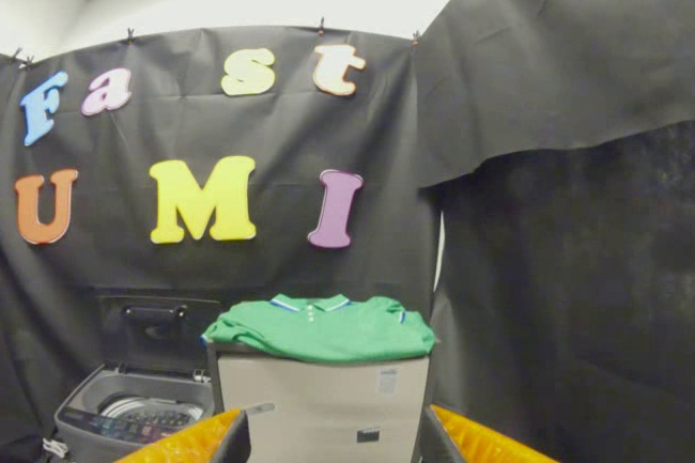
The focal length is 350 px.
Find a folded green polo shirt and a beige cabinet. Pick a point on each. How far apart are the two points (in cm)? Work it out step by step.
Folded green polo shirt: at (321, 329), depth: about 61.3 cm
Beige cabinet: at (327, 458), depth: about 56.3 cm
Gap across the image: about 28.0 cm
Depth gap = 61.3 - 56.3 = 5.0 cm
Total distance = sqrt(gap across the image^2 + depth gap^2) = sqrt(28.0^2 + 5.0^2) = 28.4 cm
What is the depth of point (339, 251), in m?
1.188
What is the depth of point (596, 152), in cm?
52.4
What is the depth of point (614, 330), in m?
0.537
